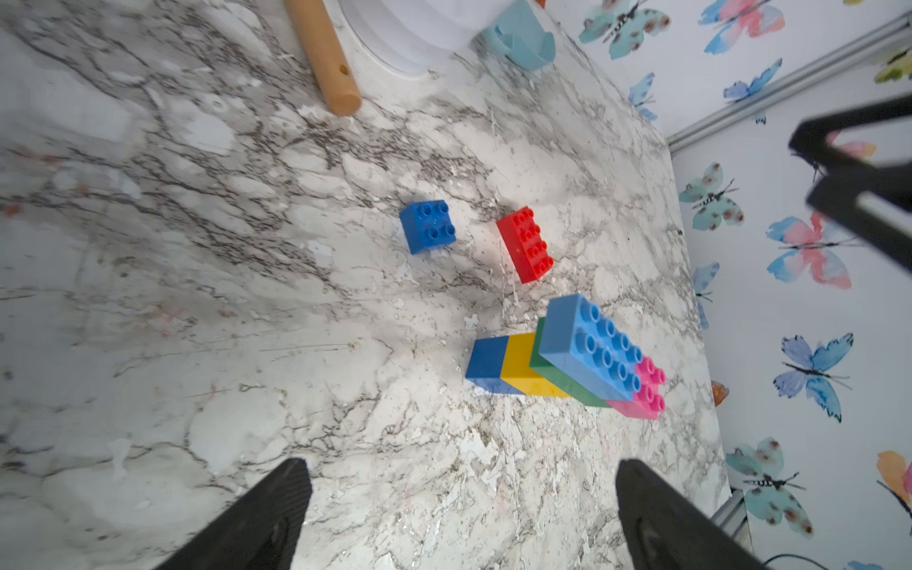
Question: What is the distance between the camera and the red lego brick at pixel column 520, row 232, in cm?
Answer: approx. 30.4 cm

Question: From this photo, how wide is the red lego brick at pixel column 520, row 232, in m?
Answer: approx. 0.034 m

